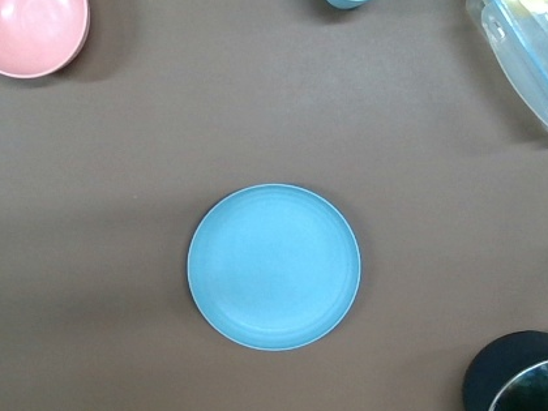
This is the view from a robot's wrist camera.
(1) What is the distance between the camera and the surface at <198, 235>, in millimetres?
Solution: 586 mm
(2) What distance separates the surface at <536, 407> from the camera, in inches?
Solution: 23 in
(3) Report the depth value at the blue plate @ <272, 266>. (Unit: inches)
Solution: 24 in
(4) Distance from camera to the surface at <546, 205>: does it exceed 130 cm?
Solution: No
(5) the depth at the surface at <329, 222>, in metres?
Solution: 0.59 m
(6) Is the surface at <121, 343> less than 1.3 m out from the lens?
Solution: Yes
